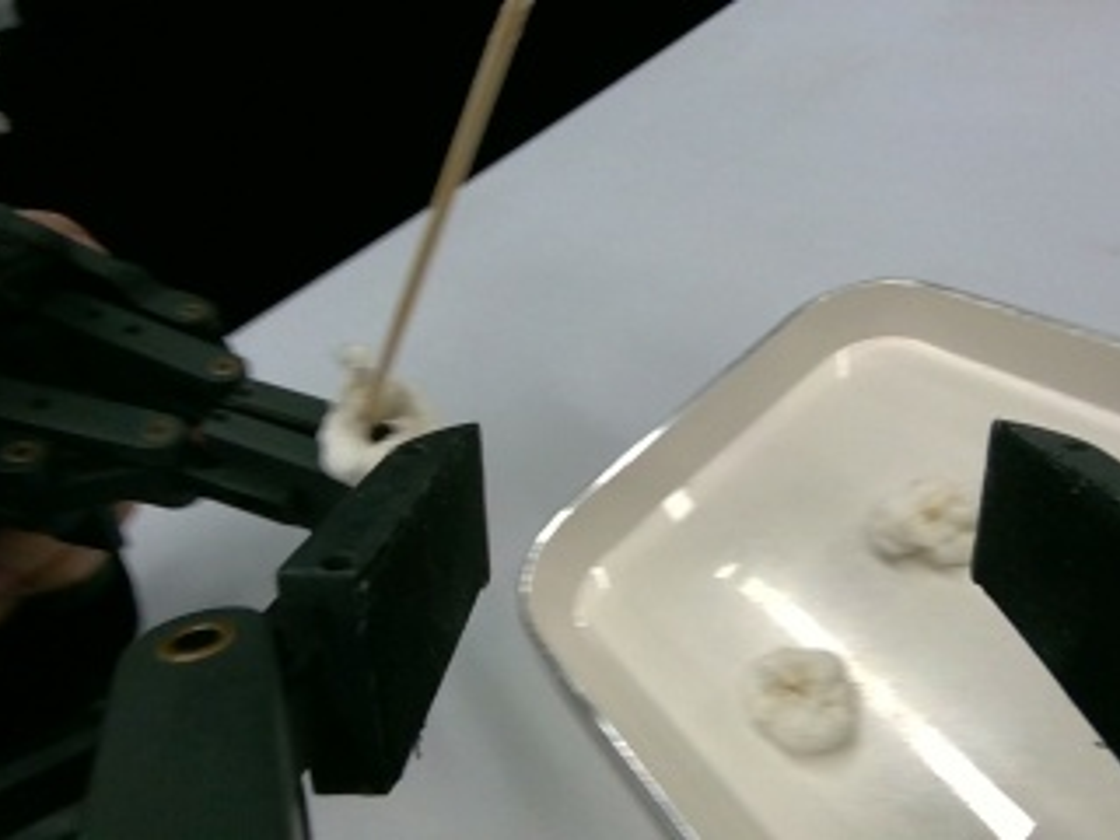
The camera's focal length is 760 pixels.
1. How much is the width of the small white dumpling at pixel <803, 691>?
I'd put it at 0.023 meters.
